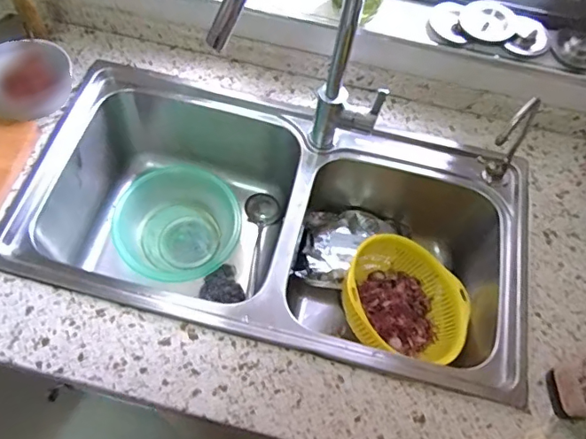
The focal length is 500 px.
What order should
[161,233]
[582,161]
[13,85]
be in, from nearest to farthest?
[13,85] → [582,161] → [161,233]

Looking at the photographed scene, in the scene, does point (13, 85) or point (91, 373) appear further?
point (13, 85)

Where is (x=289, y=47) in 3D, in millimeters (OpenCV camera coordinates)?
(-6, -297, 866)

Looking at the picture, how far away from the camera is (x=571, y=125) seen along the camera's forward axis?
2.765 feet

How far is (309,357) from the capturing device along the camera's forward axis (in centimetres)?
65.4

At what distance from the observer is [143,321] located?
65.5cm

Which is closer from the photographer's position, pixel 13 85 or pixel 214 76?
pixel 13 85

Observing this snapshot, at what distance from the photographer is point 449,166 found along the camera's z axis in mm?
835

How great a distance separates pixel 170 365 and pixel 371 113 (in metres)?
0.453

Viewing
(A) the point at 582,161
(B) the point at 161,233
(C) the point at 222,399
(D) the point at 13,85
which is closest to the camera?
(C) the point at 222,399

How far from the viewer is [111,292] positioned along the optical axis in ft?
2.203

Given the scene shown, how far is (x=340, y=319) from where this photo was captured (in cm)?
88.5

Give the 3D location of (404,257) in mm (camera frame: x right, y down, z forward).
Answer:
(190, 64, 867)

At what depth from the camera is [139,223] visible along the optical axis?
926mm

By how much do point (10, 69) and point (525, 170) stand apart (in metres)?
0.819

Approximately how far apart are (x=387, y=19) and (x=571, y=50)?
0.285 metres

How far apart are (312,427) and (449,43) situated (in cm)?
61.2

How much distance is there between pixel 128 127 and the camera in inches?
35.78

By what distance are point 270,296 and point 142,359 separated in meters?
0.188

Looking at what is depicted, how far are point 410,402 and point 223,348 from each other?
0.802 ft

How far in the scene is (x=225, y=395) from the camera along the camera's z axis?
621mm

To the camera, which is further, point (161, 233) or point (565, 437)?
point (161, 233)

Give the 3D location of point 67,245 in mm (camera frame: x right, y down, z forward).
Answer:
(-386, 45, 847)
